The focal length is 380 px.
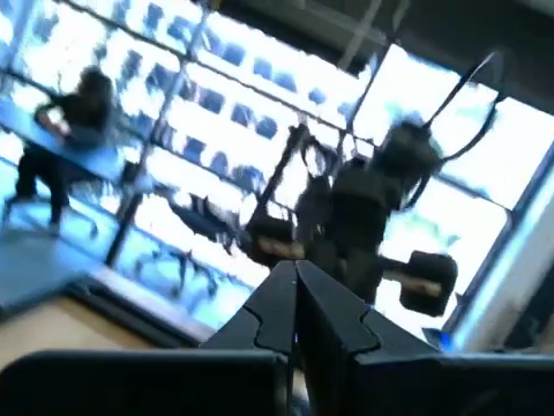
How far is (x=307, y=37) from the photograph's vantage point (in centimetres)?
317.7

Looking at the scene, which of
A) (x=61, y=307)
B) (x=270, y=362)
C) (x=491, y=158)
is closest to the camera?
(x=270, y=362)

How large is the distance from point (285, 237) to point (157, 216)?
2.938 m

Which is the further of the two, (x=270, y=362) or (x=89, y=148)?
(x=89, y=148)

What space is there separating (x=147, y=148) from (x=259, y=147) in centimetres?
103.7

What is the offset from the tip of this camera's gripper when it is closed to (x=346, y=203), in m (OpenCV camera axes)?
(0.059, -0.024, 0.233)

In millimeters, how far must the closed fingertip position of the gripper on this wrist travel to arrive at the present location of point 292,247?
260

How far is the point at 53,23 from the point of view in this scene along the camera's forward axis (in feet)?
10.833

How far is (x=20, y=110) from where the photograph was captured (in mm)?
2426

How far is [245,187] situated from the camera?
11.182 feet

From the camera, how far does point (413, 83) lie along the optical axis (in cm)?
317.8

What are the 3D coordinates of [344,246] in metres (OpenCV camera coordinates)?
(0.061, 0.035, 0.345)

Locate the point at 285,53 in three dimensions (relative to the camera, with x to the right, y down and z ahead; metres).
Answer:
(0.071, -1.332, 3.244)

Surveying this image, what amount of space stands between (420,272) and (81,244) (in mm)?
2950

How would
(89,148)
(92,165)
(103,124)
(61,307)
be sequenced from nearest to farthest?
(61,307), (92,165), (89,148), (103,124)

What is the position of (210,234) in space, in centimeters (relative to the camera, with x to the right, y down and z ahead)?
(-55.3, 21.6, 307.7)

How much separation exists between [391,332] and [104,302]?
748 mm

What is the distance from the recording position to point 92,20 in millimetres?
3282

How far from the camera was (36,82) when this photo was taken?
3.370 meters

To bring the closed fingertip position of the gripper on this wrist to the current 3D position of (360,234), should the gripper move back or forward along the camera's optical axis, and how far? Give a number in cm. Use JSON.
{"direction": "forward", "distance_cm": 24.0}

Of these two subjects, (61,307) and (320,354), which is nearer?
(320,354)

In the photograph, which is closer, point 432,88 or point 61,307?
point 61,307

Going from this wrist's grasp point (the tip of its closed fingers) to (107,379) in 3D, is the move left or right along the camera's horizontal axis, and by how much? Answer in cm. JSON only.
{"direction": "left", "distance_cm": 2.0}

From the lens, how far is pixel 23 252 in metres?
2.320

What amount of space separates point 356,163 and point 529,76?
10.907 feet

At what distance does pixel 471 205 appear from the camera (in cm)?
326.2
